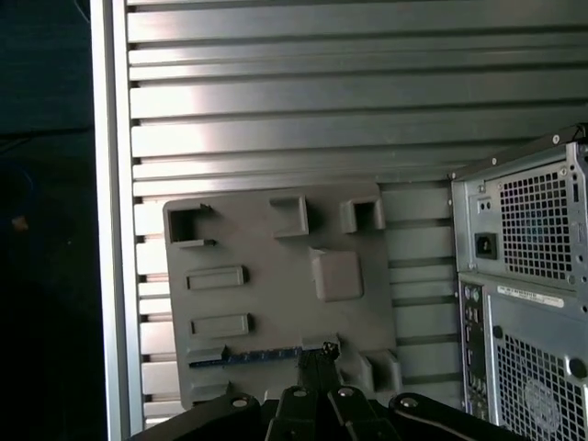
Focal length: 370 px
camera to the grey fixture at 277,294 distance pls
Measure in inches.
14.1 in
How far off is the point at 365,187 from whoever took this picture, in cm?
36.6 cm
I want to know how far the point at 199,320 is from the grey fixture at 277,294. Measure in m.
0.078 m
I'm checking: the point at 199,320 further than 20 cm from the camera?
yes
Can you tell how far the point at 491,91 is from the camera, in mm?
378 mm
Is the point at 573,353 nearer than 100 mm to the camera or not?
no
